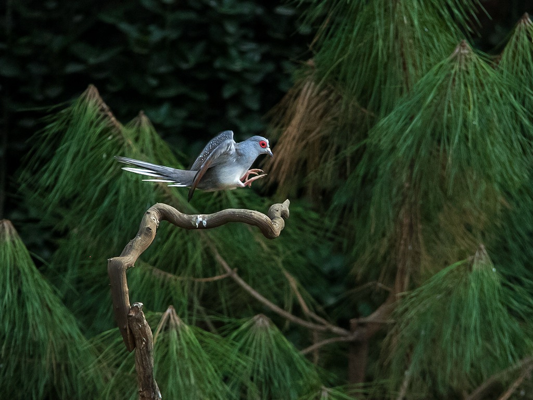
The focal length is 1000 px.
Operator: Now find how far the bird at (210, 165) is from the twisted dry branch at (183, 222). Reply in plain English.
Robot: Best guess: 0.12 metres.
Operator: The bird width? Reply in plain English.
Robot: 0.06 metres wide.
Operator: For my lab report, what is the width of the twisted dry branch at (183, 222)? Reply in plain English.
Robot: Looks like 0.23 metres.
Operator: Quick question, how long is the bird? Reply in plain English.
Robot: Probably 0.20 metres.
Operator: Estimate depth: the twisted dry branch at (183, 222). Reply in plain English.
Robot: Somewhere near 1.20 metres.
